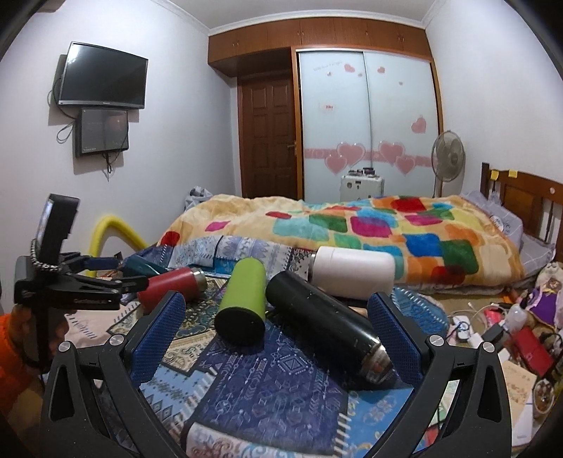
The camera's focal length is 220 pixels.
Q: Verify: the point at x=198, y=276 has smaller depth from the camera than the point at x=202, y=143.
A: Yes
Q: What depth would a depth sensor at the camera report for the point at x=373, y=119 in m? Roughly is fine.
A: 1.7 metres
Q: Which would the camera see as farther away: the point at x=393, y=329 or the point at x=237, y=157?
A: The point at x=237, y=157
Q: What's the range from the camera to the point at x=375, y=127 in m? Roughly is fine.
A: 1.8 metres
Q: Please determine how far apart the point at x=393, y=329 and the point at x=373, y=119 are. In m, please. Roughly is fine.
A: 2.2 metres
